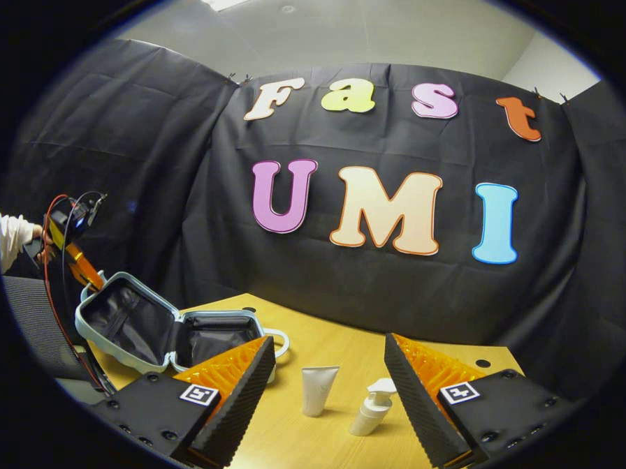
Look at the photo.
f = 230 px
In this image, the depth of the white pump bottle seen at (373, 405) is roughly 21.5 centimeters.
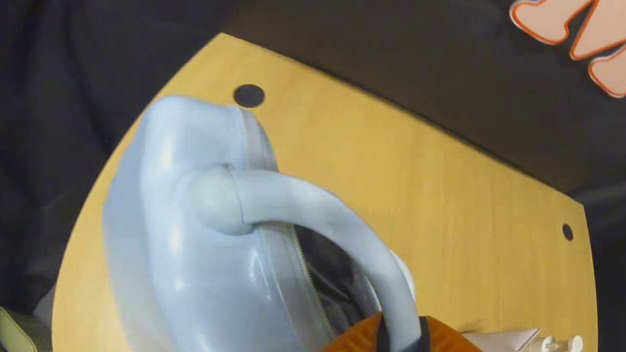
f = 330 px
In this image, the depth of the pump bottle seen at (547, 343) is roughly 31.1 centimeters.
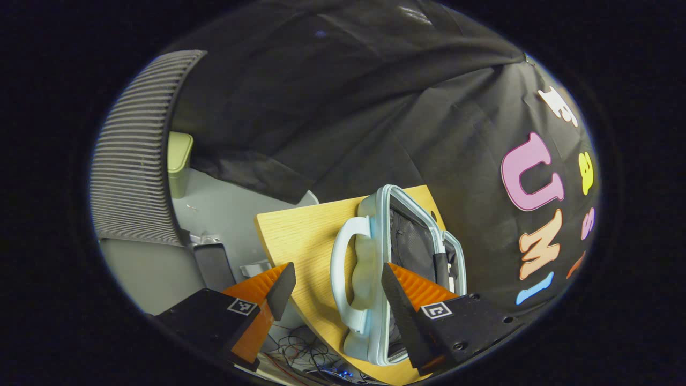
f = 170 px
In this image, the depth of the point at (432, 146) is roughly 66.2 centimeters.
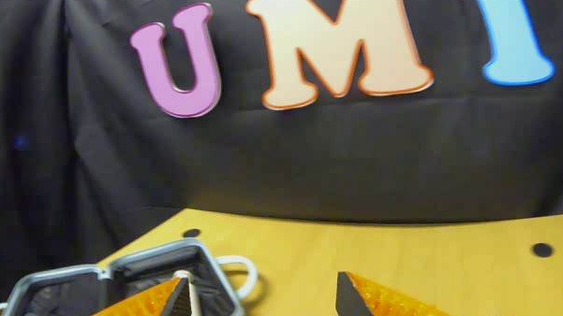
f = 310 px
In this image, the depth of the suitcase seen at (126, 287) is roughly 48.9 centimeters.
